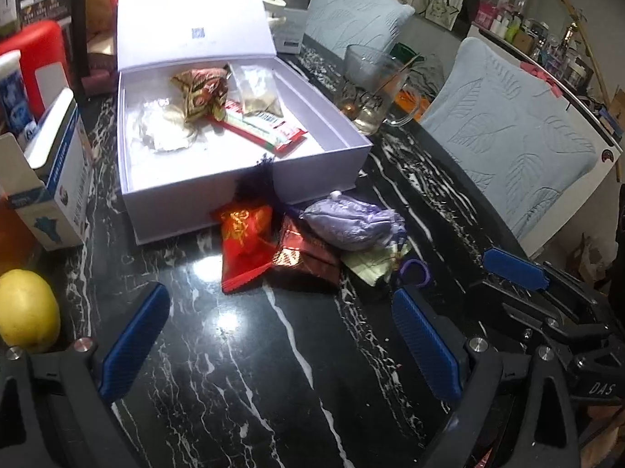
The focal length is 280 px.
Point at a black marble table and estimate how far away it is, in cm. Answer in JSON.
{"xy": [261, 398], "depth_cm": 15.2}
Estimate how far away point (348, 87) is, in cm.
32.6
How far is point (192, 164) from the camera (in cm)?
27.4
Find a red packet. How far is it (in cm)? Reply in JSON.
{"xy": [244, 243], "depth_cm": 19.6}
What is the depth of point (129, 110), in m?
0.313
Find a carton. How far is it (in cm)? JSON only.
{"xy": [52, 180], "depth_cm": 15.0}
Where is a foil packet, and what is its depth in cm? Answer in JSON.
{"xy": [307, 257], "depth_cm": 20.1}
